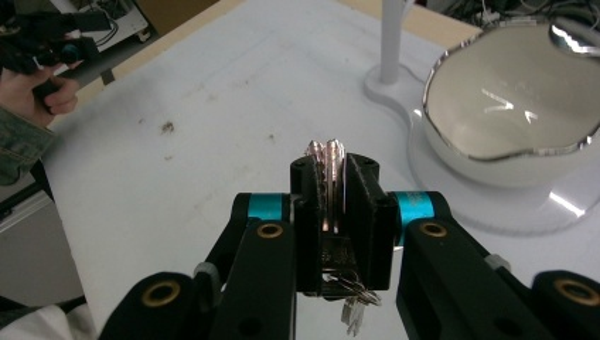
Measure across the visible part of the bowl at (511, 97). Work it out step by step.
Real size ≈ 13.2 cm
Edges: (511, 27), (511, 186)
Apparent size = 186 - 27 = 159 px
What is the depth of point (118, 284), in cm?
31.2
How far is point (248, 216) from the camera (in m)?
0.085
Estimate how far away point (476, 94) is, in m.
0.298
